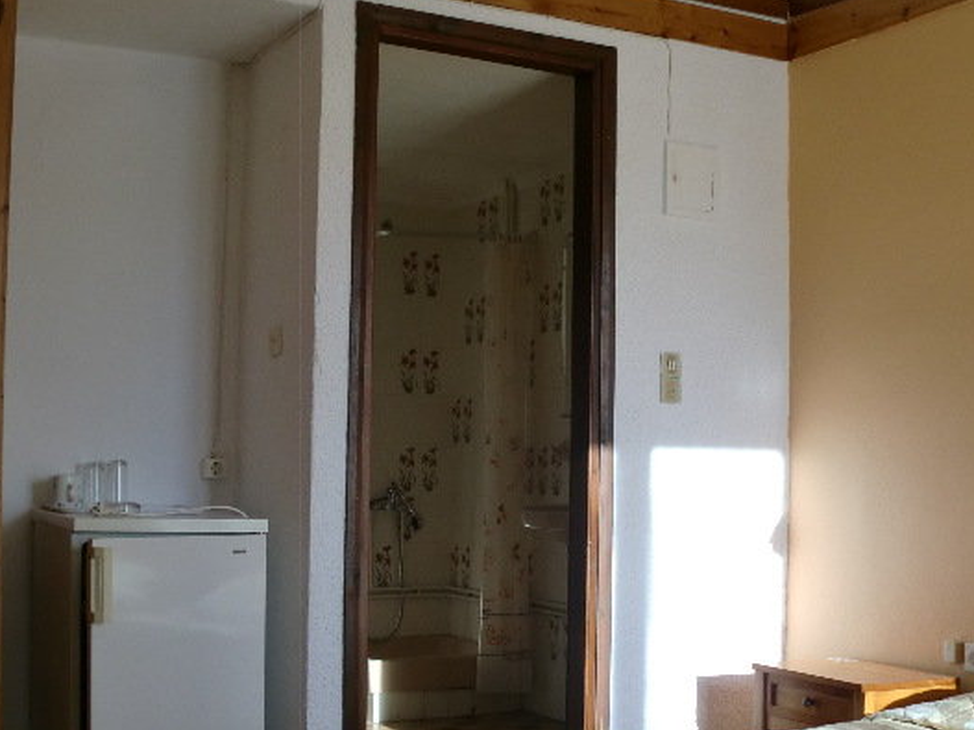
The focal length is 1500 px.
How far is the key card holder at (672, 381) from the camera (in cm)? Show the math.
Edge pixels: (670, 351), (670, 404)
Real size ≈ 16.3 cm
Apparent size = 404 - 351 = 53 px
Depth = focal length × real size / apparent size = 1500 × 16.3 / 53 = 461.3 cm
